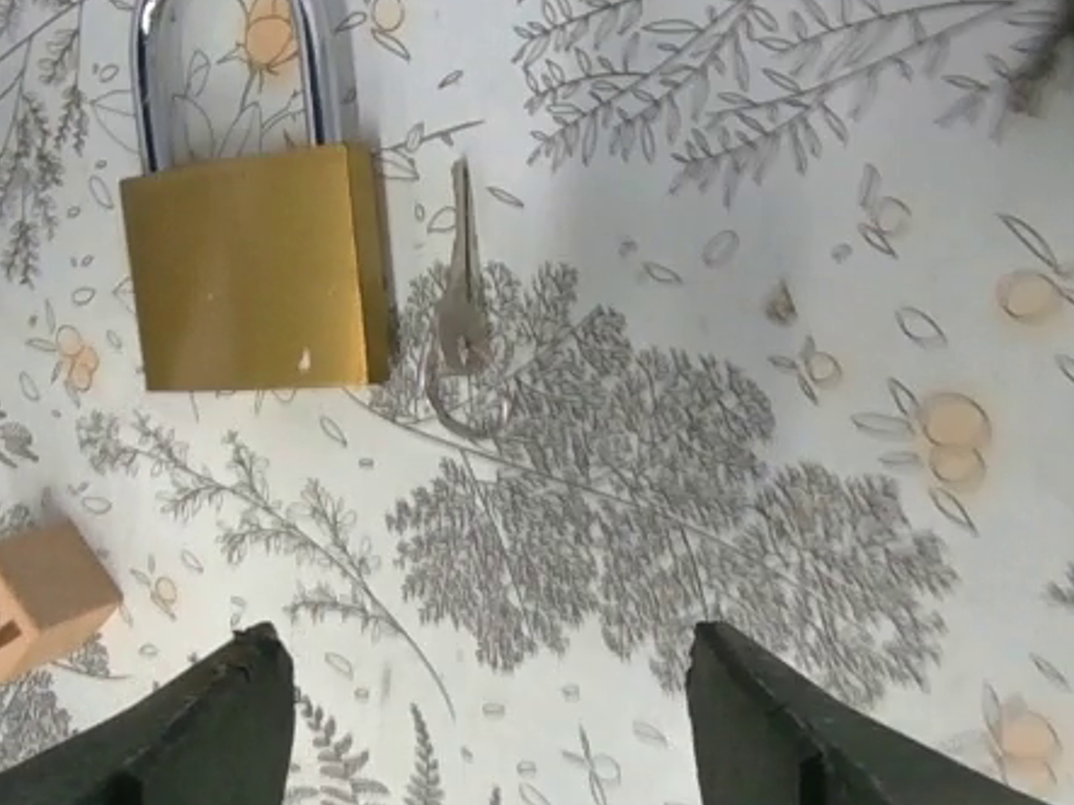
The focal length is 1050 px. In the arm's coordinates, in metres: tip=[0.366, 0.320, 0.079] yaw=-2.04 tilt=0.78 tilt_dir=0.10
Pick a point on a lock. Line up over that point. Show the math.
Lock: pixel (260, 226)
Spot straight below the gripper: (669, 530)
Gap right in the image ≈ -0.086 m
Gap up in the image ≈ 0.062 m
Image right, in the arm's axes = (cos(yaw), sin(yaw)) = (cos(-2.04), sin(-2.04)) = (-0.452, -0.892)
Image up, in the arm's axes = (-sin(yaw), cos(yaw)) = (0.892, -0.452)
Move = gap right * image right + gap up * image up = -0.086 * (-0.452, -0.892) + 0.062 * (0.892, -0.452) = (0.094, 0.049) m
New position = tip + move = (0.366, 0.320) + (0.094, 0.049) = (0.460, 0.369) m
Length of the move = sqrt(0.094^2 + 0.049^2) = 0.106 m
Already lined up (within 0.02 m)? 0.106 >= 0.02, so no
